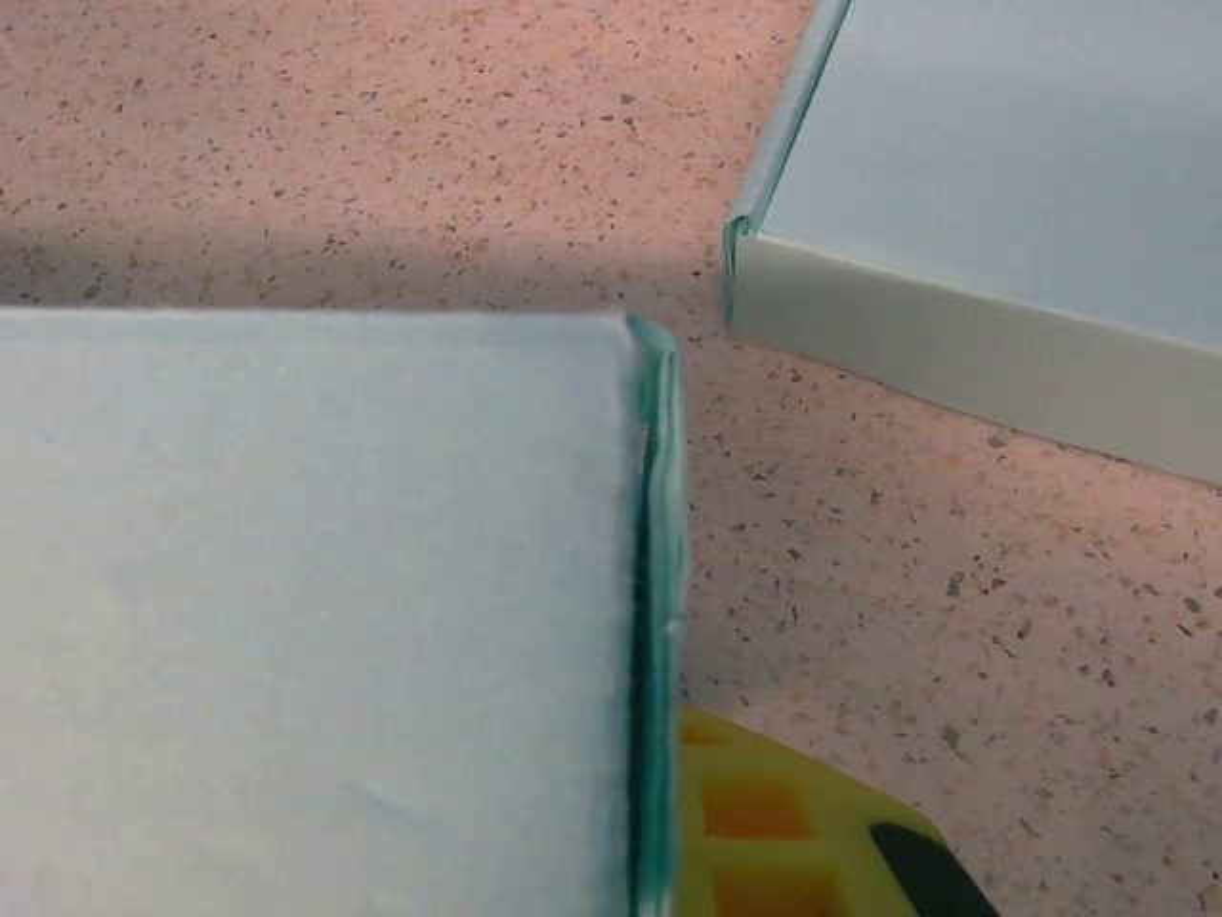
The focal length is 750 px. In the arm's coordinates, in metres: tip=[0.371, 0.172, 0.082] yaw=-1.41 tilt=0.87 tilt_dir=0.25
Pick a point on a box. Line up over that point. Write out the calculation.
Box: at (974, 224)
Going straight down, the gripper lands at: (624, 744)
Offset right in the picture ≈ 0.068 m
Offset up in the picture ≈ 0.097 m
Picture right, in the arm's axes = (cos(yaw), sin(yaw)) = (cos(-1.41), sin(-1.41)) = (0.160, -0.987)
Picture up, in the arm's axes = (-sin(yaw), cos(yaw)) = (0.987, 0.160)
Move = offset right × picture right + offset up × picture up = 0.068 × (0.160, -0.987) + 0.097 × (0.987, 0.160) = (0.107, -0.052) m
New position = tip + move = (0.371, 0.172) + (0.107, -0.052) = (0.478, 0.120) m
Length of the move = √(0.107² + (-0.052)²) = 0.119 m
Already lined up (within 0.02 m)? 0.119 ≥ 0.02, so no
